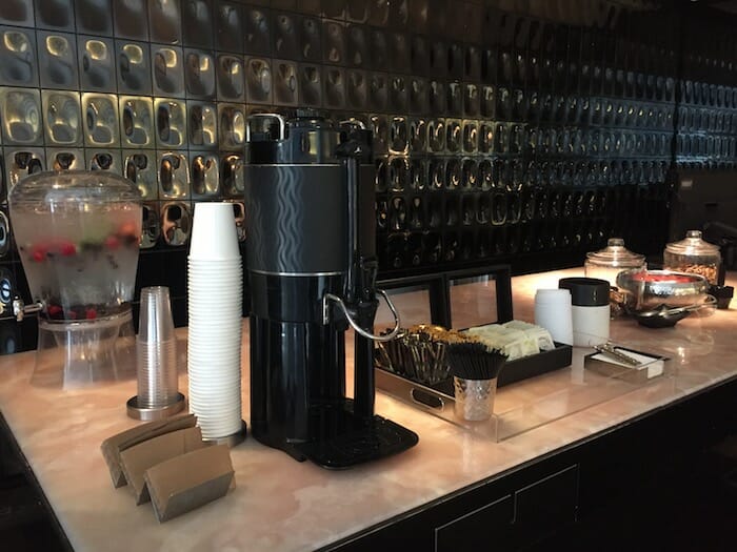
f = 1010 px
How long would the black coffee dispenser near (x=314, y=290) be if I held it up to a ruler?
[1] 4 feet [2] 16 feet [3] 2 feet [4] 8 feet
[3] 2 feet
Is the black coffee dispenser near (x=314, y=290)'s width under 0.47 feet?
[1] Yes [2] No
[2] No
Verify: width of the glass beverage dispenser near (x=78, y=271) > 0.3 feet?
[1] No [2] Yes
[2] Yes
